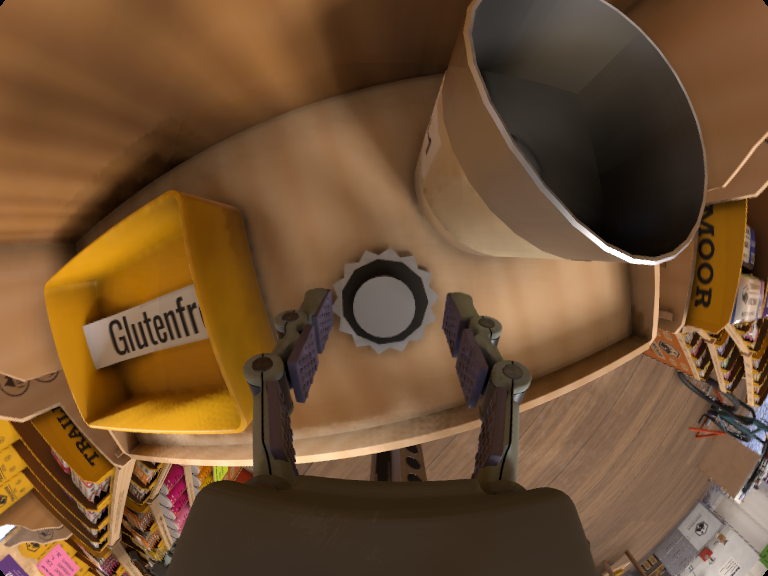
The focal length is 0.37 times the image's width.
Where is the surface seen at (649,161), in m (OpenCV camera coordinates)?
(0.112, -0.053, 0.075)

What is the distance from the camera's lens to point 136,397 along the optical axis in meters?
0.193

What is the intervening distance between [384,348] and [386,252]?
62 mm

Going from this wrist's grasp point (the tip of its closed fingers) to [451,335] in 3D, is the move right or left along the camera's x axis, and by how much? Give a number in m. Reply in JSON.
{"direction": "right", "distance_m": 0.030}

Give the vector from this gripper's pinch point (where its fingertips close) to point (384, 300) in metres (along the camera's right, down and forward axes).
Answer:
(-0.002, -0.011, 0.026)

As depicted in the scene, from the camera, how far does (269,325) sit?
7.18 inches

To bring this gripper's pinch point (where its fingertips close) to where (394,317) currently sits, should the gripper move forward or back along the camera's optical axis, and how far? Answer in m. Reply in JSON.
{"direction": "forward", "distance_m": 0.027}

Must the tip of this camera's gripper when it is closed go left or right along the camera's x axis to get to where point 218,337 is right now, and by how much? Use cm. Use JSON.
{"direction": "left", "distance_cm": 8.2}

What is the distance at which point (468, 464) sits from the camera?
58.26 inches

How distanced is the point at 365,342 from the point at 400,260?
58 mm

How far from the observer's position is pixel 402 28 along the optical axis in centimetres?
11.0

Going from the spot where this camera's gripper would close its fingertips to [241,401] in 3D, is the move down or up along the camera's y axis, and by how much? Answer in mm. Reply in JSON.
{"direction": "down", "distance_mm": 39}

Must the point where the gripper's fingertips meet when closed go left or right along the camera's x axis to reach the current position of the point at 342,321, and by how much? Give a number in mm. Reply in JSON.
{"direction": "left", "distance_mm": 29}

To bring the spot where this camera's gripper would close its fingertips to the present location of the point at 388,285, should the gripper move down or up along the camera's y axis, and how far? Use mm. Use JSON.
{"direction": "up", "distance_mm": 19}

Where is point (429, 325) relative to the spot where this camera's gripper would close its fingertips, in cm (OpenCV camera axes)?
(2.8, 0.7, 4.8)

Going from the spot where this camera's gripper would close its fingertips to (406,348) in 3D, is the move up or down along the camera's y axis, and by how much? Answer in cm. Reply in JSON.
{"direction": "down", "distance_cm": 2.2}

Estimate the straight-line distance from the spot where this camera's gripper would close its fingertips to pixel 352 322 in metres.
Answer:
0.050

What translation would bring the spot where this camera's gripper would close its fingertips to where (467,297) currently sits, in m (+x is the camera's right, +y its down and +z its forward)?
(0.040, -0.013, 0.002)

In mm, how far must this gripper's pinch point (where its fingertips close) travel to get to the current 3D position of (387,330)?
29

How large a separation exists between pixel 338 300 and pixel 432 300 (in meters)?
0.060
